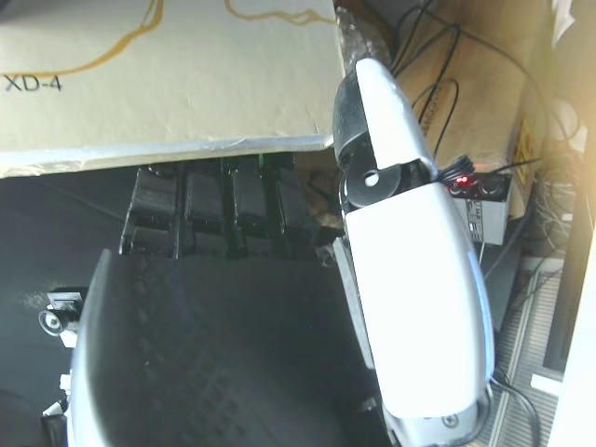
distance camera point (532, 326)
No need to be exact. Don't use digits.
one thousand nine hundred four millimetres
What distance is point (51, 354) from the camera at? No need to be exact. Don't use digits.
five hundred thirty-six millimetres
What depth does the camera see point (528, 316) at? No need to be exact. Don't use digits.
one thousand nine hundred forty-six millimetres
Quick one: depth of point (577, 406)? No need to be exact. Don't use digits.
four hundred fifty millimetres
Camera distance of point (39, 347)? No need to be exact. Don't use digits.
five hundred twenty-three millimetres
